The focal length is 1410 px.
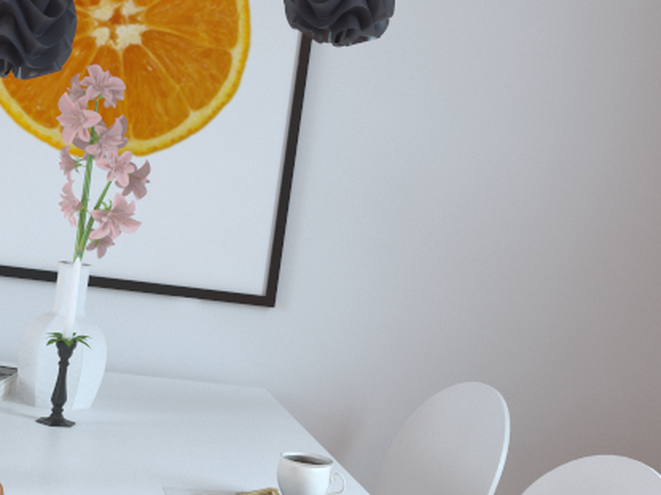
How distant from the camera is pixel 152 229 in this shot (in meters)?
2.78

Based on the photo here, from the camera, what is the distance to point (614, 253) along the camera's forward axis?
303 cm

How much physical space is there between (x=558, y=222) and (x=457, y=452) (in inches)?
24.1

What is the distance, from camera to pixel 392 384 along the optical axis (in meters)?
2.94

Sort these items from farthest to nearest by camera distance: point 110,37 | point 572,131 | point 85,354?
point 572,131
point 110,37
point 85,354

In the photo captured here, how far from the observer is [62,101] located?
2356mm

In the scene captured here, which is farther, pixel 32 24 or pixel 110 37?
pixel 110 37

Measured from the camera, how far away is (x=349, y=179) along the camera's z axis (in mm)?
2875

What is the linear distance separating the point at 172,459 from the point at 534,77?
4.13 ft

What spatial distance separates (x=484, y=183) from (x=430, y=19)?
358 mm

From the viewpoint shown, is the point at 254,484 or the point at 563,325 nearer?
the point at 254,484

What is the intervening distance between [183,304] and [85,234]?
1.63 ft

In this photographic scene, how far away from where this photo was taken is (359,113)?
2.87 metres

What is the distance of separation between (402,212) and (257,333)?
0.39 m

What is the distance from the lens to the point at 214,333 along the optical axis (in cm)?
284

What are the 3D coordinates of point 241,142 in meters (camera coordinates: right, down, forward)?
(-0.18, -0.21, 2.80)

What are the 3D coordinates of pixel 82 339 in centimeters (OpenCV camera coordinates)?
(-40, 15, 225)

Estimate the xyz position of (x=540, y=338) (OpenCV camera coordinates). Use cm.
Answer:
(44, 19, 301)

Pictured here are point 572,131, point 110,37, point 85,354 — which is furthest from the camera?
point 572,131

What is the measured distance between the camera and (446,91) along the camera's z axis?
114 inches

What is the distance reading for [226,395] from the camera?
2.70 m

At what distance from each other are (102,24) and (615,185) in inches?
44.5

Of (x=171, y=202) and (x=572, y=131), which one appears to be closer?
(x=171, y=202)
